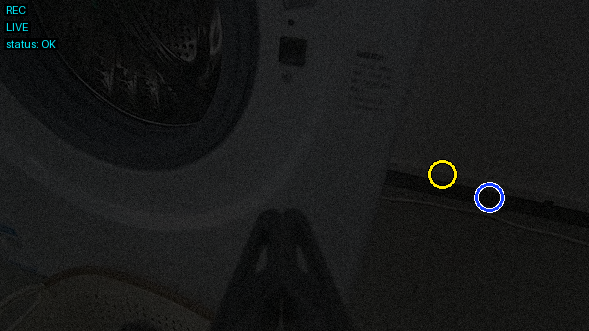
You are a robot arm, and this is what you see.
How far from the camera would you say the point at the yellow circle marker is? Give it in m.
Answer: 0.945 m
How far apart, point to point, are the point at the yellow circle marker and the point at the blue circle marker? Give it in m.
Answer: 0.117 m
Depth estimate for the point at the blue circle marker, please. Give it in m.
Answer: 0.927 m
